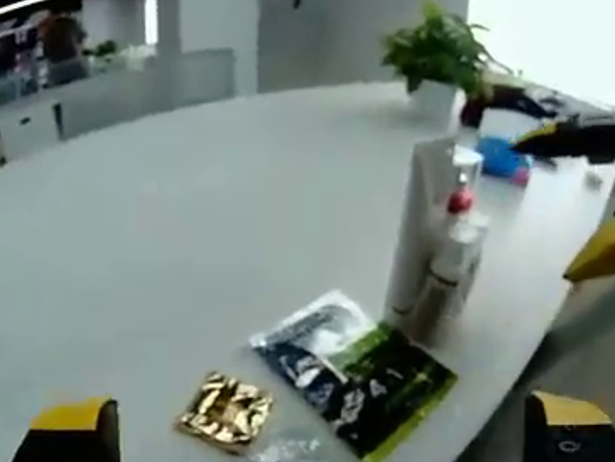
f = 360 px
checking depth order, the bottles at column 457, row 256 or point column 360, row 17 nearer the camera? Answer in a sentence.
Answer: That would be the bottles at column 457, row 256.
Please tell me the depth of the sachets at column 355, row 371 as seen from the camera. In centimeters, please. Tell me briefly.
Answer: About 28.7 centimeters from the camera.
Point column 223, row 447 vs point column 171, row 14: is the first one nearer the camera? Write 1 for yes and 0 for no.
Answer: 1
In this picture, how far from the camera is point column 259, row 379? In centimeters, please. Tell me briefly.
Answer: About 28.3 centimeters.
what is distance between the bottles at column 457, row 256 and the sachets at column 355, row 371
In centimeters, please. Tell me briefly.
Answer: 12.8 centimeters
